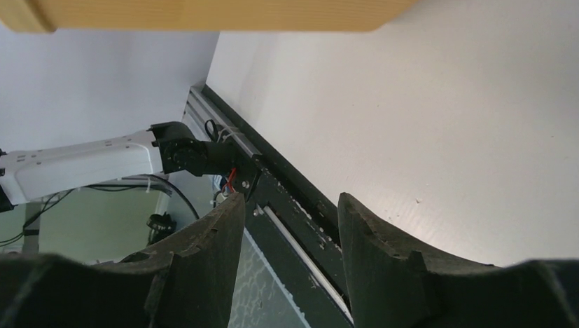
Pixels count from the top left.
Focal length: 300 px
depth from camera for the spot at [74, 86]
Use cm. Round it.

66 centimeters.

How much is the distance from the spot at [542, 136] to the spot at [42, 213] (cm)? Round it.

98 centimeters.

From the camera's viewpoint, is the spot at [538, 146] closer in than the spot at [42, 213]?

Yes.

